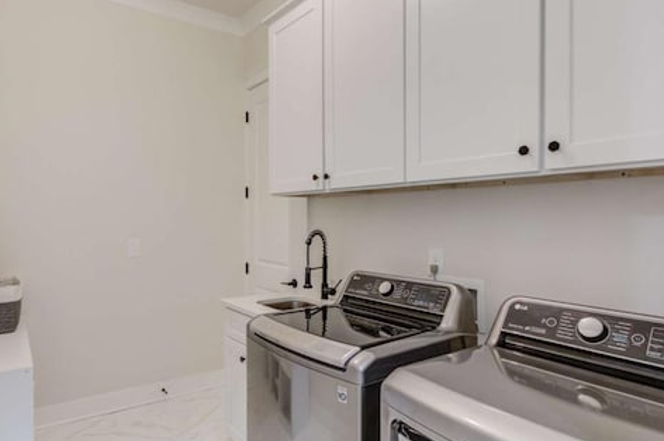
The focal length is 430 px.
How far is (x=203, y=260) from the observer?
10.6ft

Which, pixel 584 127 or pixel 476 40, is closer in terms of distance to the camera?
pixel 584 127

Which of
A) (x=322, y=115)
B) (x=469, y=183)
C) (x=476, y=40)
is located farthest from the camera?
(x=322, y=115)

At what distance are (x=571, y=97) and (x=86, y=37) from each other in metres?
2.83

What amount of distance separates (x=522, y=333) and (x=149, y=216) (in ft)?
8.28

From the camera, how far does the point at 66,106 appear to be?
8.62ft

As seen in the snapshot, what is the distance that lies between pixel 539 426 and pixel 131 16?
3232mm

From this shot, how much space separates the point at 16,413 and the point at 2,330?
67cm

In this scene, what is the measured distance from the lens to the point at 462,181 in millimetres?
1561

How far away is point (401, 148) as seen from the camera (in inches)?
65.1

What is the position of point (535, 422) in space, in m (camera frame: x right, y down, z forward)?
(0.39, 0.39, 0.86)

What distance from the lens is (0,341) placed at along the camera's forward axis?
6.23 feet

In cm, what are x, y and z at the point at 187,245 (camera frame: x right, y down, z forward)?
(-109, 18, 317)

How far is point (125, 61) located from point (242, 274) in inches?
69.8

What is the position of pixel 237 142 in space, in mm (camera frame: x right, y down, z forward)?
(-766, -624, 3394)

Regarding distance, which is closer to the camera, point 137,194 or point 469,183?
point 469,183

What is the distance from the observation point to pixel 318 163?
2.03m

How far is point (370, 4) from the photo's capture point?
1.75 metres

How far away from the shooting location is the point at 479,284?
175cm

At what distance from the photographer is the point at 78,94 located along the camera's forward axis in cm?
267

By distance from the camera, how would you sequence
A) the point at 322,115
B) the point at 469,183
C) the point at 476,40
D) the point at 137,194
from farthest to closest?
the point at 137,194, the point at 322,115, the point at 469,183, the point at 476,40

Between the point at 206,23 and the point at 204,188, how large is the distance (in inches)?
49.6

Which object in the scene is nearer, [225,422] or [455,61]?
[455,61]
